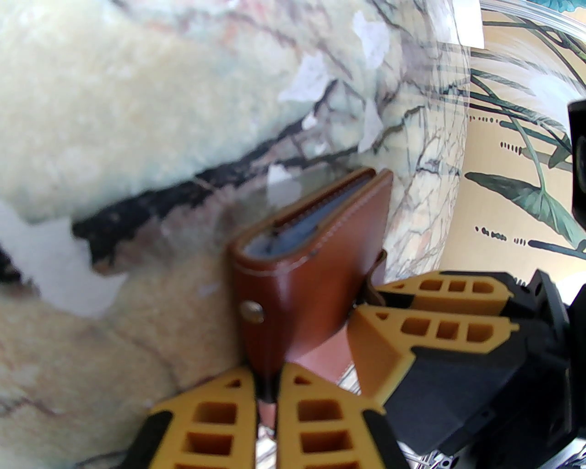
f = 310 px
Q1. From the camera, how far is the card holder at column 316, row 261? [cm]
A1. The card holder at column 316, row 261 sits about 7.2 cm away.

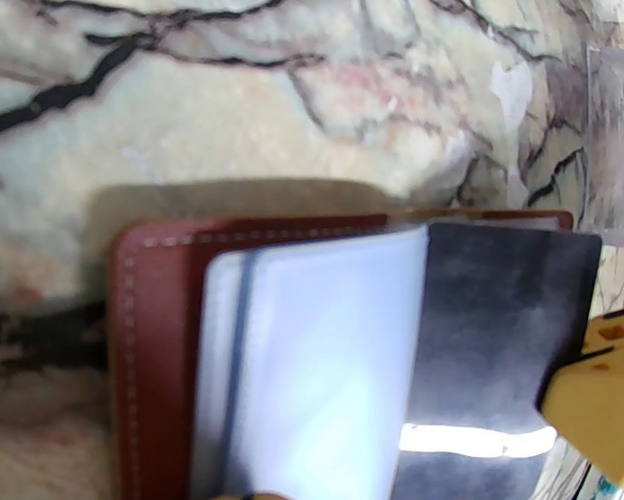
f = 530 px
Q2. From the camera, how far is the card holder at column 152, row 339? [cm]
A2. The card holder at column 152, row 339 sits about 7.5 cm away.

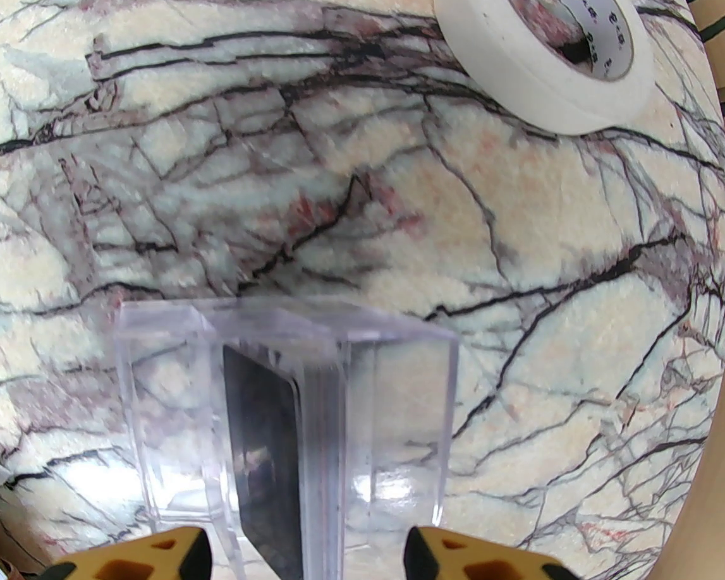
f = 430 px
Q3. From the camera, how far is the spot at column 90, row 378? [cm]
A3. The spot at column 90, row 378 sits about 15.4 cm away.

